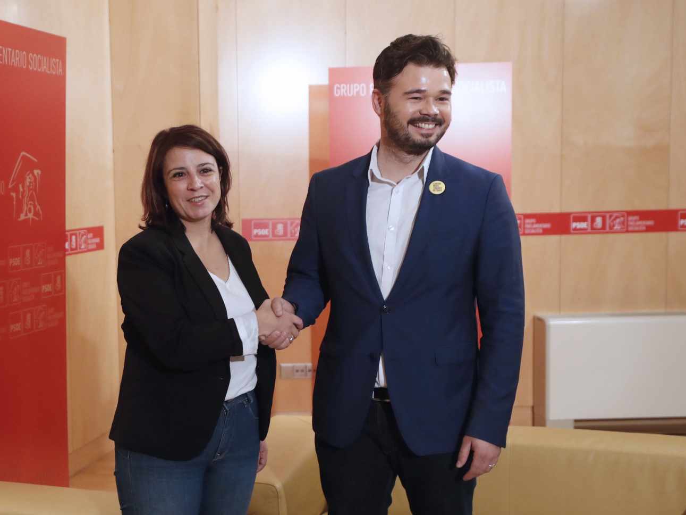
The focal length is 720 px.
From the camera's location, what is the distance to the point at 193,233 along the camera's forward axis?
2083mm

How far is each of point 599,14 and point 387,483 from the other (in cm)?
412

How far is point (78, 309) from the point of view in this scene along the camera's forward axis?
4.43m

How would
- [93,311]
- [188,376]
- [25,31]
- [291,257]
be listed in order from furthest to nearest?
1. [93,311]
2. [25,31]
3. [291,257]
4. [188,376]

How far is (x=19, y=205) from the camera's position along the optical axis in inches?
113

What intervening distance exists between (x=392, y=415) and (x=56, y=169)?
76.1 inches

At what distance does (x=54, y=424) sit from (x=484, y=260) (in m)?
2.16

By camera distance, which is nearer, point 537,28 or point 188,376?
point 188,376

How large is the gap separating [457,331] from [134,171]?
3.40m

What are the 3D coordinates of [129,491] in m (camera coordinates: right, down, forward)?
(-0.56, 0.61, 1.87)

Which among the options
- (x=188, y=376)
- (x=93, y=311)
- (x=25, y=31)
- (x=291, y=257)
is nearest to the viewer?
(x=188, y=376)

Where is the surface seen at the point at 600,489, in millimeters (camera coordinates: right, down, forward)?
(911, 820, 2571)

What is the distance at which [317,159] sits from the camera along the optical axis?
17.0 feet

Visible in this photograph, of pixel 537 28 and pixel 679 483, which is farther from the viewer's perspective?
pixel 537 28

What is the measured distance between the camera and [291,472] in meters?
2.66

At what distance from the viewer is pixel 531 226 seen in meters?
5.15

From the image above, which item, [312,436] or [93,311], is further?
[93,311]

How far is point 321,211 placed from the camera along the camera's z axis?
2132 mm

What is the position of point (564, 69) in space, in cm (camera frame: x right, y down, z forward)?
(154, -131, 506)

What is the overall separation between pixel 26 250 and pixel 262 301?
136 centimetres

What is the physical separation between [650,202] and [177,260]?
13.7 ft

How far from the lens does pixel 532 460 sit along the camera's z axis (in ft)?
8.69

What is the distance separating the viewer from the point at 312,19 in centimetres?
504
